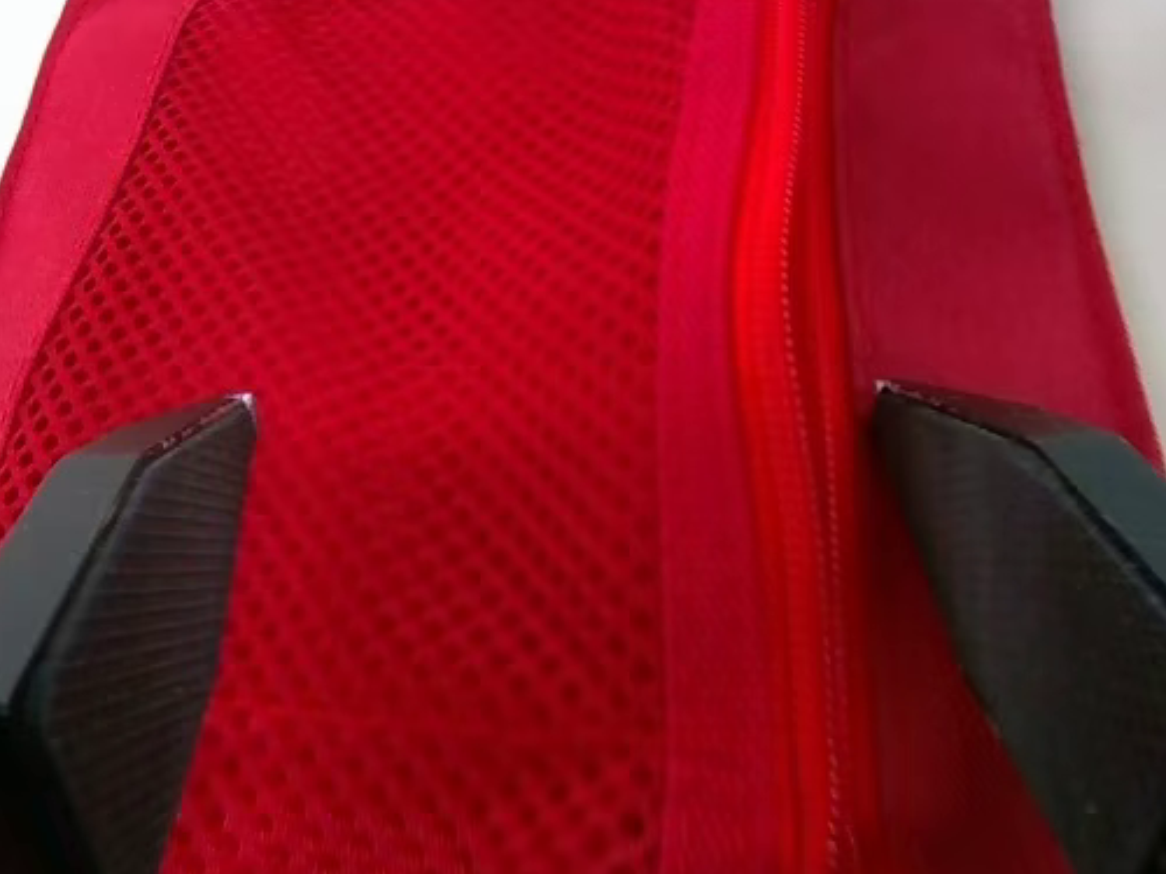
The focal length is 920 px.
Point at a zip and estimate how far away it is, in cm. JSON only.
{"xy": [789, 329], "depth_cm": 10.0}
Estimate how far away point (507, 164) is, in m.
0.130
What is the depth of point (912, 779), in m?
0.082
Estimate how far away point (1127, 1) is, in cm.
13.1
